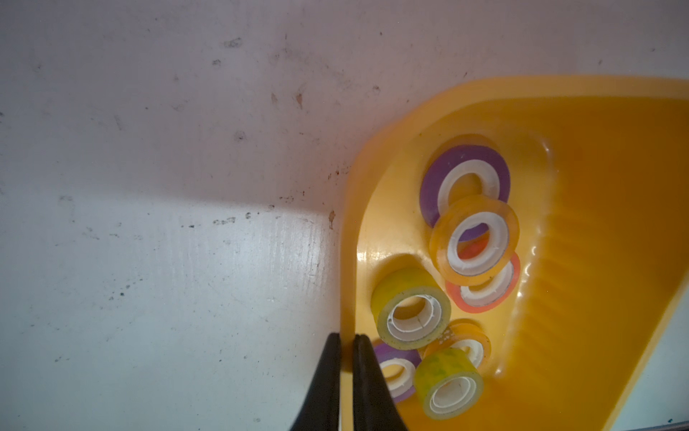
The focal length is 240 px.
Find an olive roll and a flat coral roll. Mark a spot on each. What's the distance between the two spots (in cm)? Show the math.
Olive roll: at (395, 288), depth ≈ 15.2 cm
Flat coral roll: at (480, 307), depth ≈ 17.8 cm
Difference in the image plane ≈ 7.2 cm
Depth difference = 17.8 − 15.2 = 2.6 cm
Total distance = √(difference in the image plane² + depth difference²) = √(7.2² + 2.6²) = 7.7 cm
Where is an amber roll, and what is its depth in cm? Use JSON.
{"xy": [439, 242], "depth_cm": 14.6}
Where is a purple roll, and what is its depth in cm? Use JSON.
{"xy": [432, 186], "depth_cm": 14.2}
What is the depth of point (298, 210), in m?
0.14
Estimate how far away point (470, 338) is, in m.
0.18
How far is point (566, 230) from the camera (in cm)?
16.4
